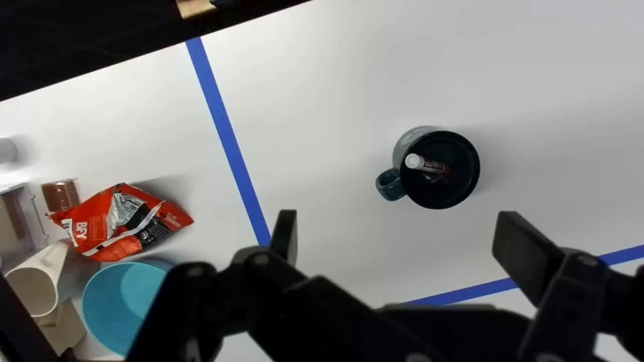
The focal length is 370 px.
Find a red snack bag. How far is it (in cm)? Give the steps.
Position in the image: (124, 220)
Edge pixels: (107, 188), (136, 252)
Size in the image = √((136 - 107)² + (252 - 188)²) = 70 px
Physical size ≈ 10.3 cm
Distance = focal length × physical size / size in the image = 370 × 10.3 / 70 = 54.4 cm
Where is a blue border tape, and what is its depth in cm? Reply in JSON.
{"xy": [195, 46], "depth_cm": 52.5}
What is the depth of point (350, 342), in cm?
7.6
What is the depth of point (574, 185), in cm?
57.0
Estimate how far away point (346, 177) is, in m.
0.573
